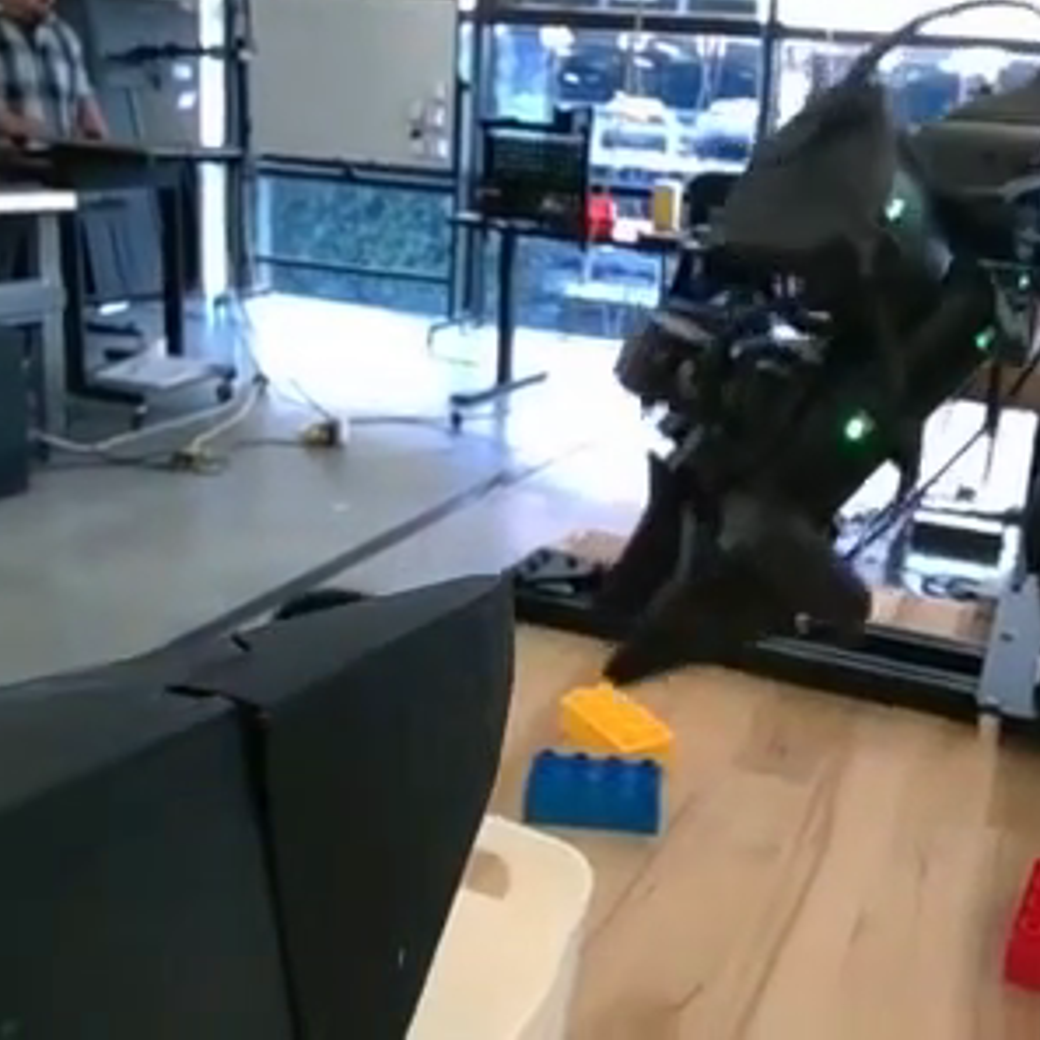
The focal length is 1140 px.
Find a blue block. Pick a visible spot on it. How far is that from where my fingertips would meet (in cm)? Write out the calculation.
Where the fingertips would meet: pixel (785, 618), depth ≈ 11.0 cm
Blue block: pixel (593, 793), depth ≈ 53.7 cm
Ahead = object depth − fingertip depth = 53.7 − 11.0 = 42.7 cm
Right of the fingertips ≈ -5.1 cm
Down from the fingertips ≈ 15.8 cm
Straight-line distance = √(ahead² + right² + down²) = √(42.7² + (-5.1)² + 15.8²) = 45.8 cm
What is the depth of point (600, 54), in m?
4.571
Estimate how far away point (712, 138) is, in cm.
452.5
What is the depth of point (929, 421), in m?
0.444
